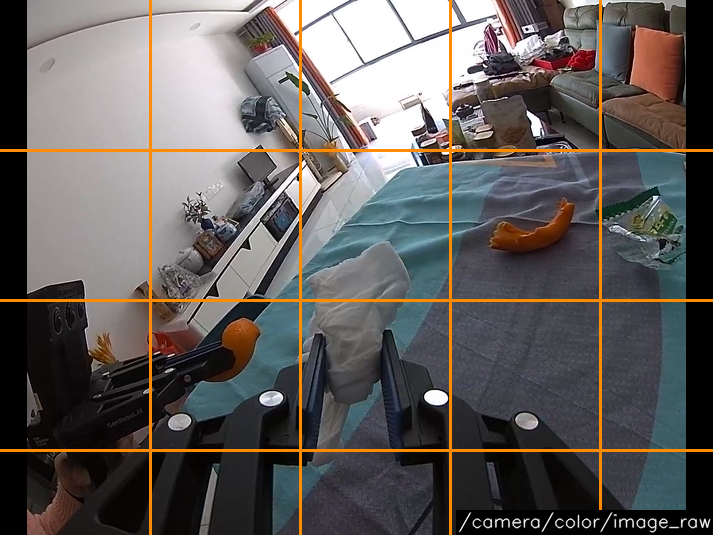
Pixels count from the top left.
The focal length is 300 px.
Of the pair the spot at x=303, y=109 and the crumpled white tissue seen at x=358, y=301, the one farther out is the spot at x=303, y=109.
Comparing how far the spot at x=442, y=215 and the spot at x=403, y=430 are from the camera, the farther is the spot at x=442, y=215.
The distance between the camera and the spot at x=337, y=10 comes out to 343.6 cm.
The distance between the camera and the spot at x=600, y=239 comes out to 17.2 cm.
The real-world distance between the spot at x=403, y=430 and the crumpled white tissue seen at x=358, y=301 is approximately 5.6 cm.
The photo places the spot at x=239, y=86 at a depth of 275.3 cm.
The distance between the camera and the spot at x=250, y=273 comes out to 197.7 cm.
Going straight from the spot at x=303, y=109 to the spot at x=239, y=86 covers 80.6 cm.
